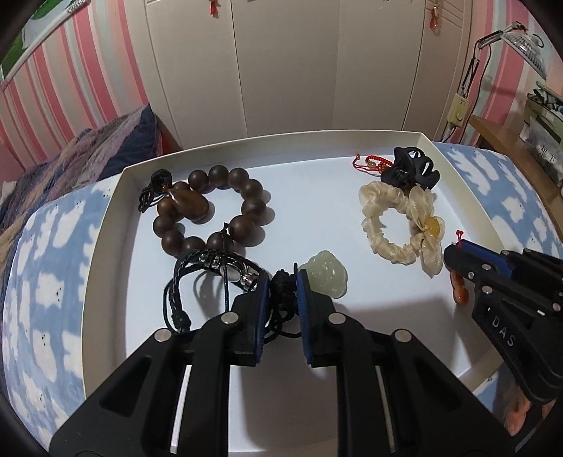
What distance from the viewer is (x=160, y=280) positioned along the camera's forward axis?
0.465 ft

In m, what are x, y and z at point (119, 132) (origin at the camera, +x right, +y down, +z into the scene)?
(-0.780, -0.443, 0.761)

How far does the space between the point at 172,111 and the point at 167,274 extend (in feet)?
2.90

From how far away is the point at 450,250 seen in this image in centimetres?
13.0

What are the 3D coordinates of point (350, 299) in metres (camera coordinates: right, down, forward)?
(0.046, 0.050, 0.134)

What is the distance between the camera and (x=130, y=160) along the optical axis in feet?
2.00

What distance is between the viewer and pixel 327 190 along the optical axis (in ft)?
0.62

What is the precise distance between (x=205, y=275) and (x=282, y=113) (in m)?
0.89

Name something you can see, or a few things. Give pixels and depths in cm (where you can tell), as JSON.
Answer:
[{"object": "red string bracelet", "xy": [373, 163]}, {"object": "jade pendant", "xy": [326, 278], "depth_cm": 13.5}, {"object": "white tray", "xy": [106, 225], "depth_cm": 13.6}]

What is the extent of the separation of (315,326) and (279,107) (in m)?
0.94

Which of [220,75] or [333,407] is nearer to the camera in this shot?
[333,407]

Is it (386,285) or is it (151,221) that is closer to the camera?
(386,285)

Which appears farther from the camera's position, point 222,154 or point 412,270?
point 222,154

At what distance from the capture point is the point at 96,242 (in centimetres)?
12.1

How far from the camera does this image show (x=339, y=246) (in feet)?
0.52

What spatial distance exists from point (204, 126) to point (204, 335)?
3.170 ft

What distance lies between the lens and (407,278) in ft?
0.46

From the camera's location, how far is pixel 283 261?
0.497ft
